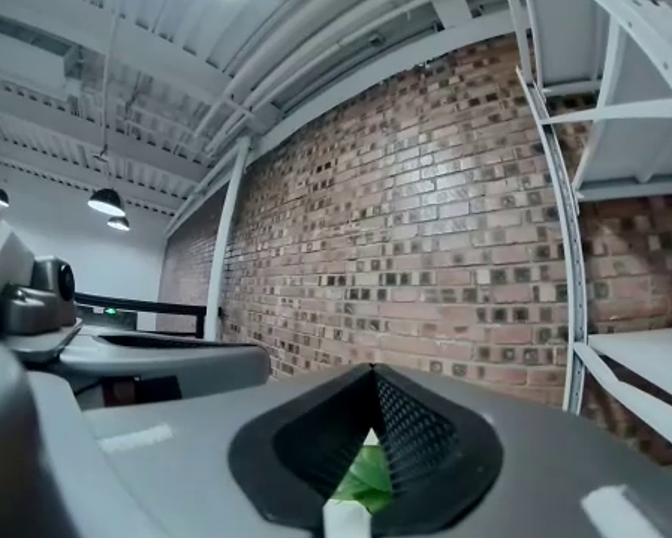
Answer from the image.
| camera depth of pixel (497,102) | 59.9 cm |
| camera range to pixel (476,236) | 63.9 cm |
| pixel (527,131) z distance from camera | 52.5 cm |
